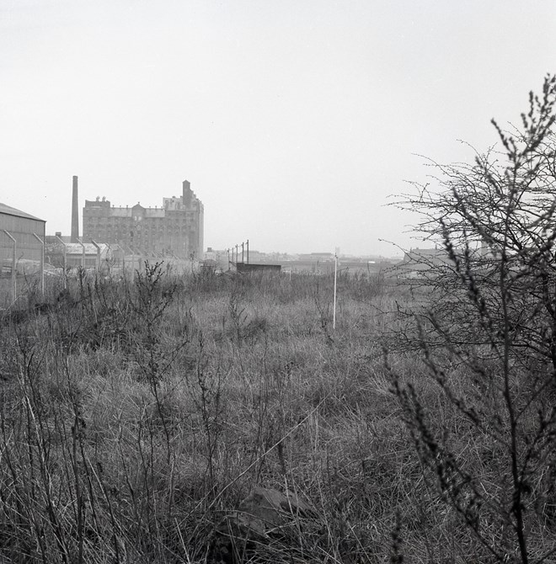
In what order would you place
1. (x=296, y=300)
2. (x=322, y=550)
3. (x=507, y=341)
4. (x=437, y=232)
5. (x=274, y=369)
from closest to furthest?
(x=507, y=341), (x=322, y=550), (x=437, y=232), (x=274, y=369), (x=296, y=300)

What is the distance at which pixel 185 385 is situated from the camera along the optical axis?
13.8 feet

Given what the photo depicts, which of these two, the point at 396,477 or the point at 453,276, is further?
the point at 453,276

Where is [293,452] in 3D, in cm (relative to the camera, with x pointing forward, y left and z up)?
(295, -9, -100)

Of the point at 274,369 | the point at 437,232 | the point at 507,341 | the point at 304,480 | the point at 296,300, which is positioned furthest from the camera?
the point at 296,300

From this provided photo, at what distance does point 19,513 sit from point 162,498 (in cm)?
60

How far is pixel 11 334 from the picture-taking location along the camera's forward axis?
18.5 feet

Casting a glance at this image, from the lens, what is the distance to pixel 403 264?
3979 millimetres

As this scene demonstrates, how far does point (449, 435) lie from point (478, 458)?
0.33m

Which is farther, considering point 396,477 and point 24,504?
point 396,477

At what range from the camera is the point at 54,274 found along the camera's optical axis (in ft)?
36.2

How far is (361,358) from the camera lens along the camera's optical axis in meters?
4.64

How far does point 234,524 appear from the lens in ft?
7.04

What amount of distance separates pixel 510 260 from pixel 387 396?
1490 mm

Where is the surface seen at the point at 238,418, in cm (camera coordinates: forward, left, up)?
(339, 26, -92)

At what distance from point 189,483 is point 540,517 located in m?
1.66

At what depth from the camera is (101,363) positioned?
5055 mm

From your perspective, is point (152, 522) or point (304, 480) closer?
point (152, 522)

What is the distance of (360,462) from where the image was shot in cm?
278

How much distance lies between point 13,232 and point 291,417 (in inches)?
724

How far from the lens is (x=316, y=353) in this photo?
208 inches

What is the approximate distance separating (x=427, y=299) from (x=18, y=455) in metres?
3.52

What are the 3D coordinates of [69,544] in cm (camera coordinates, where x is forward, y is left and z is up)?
(183, 76, -96)
